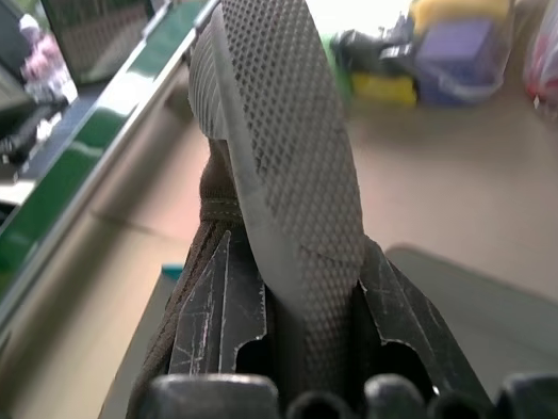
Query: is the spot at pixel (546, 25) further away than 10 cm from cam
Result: yep
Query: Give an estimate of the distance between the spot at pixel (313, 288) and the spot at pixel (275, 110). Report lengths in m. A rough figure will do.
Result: 0.03 m
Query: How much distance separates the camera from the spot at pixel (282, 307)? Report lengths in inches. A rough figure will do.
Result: 3 in
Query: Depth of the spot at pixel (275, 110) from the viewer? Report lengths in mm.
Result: 68 mm
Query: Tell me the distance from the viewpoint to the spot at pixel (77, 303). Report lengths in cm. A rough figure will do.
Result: 41 cm
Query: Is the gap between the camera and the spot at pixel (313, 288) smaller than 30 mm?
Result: nope
